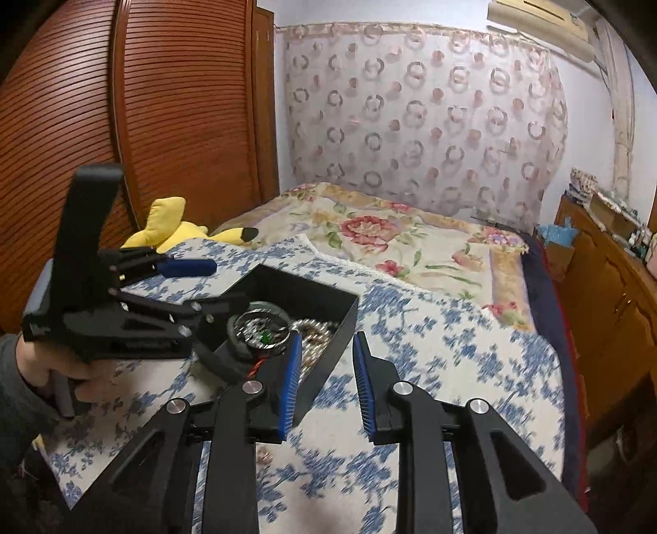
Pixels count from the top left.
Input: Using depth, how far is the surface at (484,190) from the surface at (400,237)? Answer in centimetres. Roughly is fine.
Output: 116
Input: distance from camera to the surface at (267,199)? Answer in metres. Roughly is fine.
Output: 1.49
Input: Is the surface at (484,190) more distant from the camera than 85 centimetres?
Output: Yes
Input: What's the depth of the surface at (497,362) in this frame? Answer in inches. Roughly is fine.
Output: 9
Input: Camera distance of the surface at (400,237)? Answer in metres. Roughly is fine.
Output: 1.04
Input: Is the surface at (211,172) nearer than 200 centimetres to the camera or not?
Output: Yes
